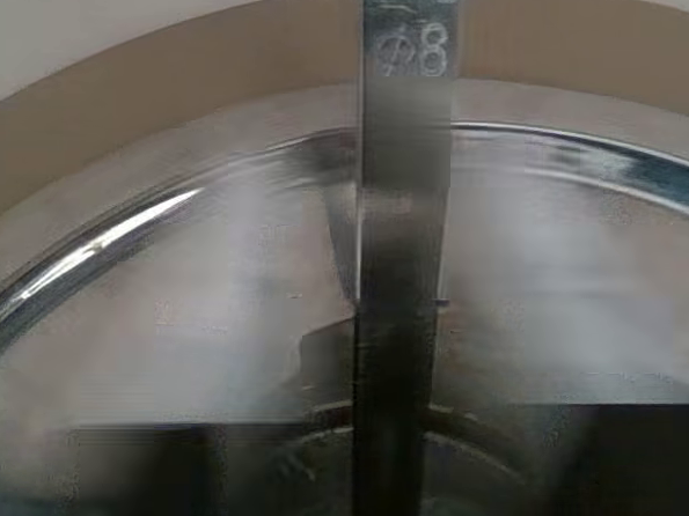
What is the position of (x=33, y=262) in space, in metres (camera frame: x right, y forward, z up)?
(-0.054, 0.128, -0.001)

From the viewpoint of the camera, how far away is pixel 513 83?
0.518ft

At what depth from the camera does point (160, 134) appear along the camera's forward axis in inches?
5.89

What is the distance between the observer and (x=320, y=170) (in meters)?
0.146

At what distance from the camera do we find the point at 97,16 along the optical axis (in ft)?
0.561

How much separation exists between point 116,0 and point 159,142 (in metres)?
0.049

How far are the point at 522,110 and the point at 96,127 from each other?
0.086 m

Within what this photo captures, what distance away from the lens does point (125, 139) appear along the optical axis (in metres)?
0.152

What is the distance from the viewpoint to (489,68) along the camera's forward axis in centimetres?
16.3

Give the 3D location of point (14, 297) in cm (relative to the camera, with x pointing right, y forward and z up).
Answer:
(-5.4, 12.1, -0.7)

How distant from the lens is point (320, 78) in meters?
0.160

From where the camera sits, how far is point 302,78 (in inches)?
6.32

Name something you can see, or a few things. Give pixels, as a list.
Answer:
- handle [412,129]
- shiny lid [603,277]

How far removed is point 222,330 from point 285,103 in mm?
63

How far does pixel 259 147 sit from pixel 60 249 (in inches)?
1.68
